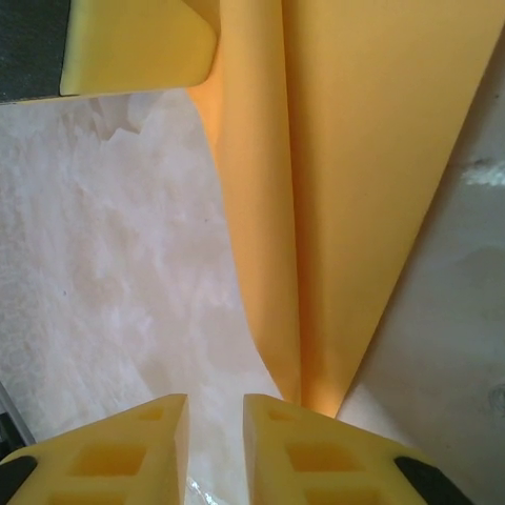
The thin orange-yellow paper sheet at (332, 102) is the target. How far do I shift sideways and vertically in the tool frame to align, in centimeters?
right: 2.4 centimeters, up: 6.4 centimeters
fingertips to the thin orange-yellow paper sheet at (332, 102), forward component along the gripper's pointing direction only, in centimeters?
2.2 centimeters
